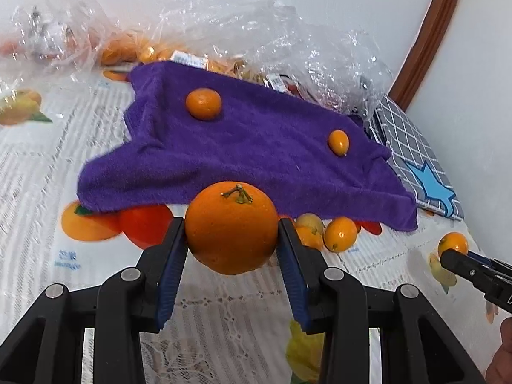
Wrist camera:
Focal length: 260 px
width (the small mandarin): 4.2 centimeters
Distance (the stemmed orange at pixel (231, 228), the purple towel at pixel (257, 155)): 19.5 centimeters
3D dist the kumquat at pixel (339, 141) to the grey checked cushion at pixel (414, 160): 23.8 centimeters
